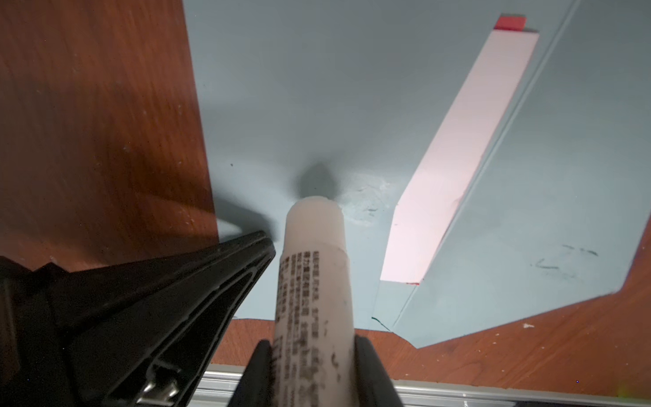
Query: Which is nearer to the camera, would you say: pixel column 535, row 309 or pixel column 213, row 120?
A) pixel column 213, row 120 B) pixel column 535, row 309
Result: A
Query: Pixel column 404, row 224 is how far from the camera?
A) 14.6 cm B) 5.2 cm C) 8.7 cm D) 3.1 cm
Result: A
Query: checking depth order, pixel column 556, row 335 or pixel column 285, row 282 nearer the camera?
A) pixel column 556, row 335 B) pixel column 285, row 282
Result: B
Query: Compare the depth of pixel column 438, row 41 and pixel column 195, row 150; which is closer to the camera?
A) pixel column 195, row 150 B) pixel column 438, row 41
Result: B
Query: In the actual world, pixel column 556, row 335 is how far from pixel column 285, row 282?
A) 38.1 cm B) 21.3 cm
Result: B
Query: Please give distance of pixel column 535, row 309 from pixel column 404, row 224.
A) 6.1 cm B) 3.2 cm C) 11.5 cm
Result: C
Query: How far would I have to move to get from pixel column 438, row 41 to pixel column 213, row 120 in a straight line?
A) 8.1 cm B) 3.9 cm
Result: A
